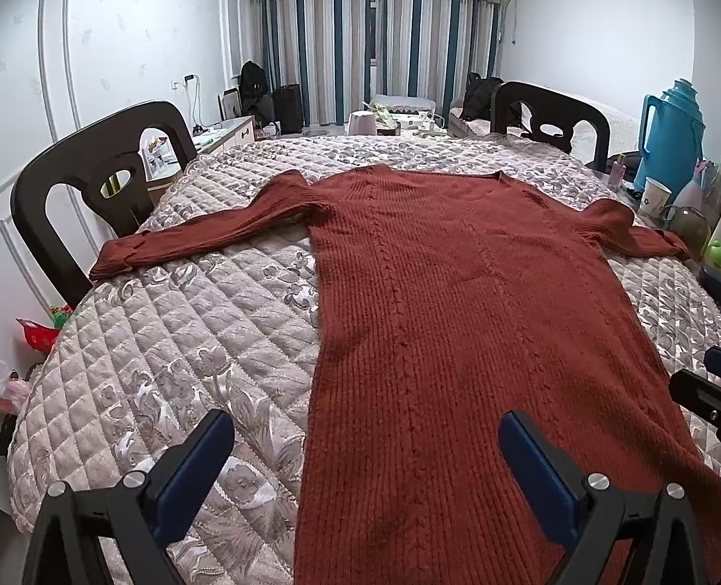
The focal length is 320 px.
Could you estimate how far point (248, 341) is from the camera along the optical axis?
22.5 centimetres

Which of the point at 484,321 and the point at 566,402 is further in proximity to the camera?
the point at 484,321

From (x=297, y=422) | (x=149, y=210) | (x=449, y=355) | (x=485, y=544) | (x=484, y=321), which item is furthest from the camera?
(x=149, y=210)

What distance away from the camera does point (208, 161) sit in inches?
22.04

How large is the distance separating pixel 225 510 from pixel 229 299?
0.571ft

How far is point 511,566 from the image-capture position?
95 mm

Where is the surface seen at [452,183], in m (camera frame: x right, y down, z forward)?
(0.131, -0.159, 0.435)

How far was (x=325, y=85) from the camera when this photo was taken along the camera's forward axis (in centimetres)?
355.8

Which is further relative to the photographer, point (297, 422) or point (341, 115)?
point (341, 115)

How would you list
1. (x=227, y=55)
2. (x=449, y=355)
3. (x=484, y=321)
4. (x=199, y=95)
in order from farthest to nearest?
(x=227, y=55) > (x=199, y=95) > (x=484, y=321) > (x=449, y=355)

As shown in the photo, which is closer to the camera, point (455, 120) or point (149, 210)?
point (149, 210)

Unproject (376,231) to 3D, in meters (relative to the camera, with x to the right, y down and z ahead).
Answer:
(0.016, -0.061, 0.321)

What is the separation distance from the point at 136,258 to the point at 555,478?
390 mm

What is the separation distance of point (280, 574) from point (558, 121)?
39.66 inches

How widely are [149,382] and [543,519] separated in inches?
9.65

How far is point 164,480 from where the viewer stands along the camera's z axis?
6.2 centimetres

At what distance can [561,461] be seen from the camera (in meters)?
0.07

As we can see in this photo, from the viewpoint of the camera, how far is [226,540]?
120 millimetres

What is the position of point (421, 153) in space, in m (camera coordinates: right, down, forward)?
(0.113, -0.260, 0.555)

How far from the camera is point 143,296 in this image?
0.26m

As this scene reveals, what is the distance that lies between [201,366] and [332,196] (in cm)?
23.9

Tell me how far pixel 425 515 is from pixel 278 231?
302 mm

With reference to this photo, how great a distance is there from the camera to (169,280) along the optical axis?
281 millimetres
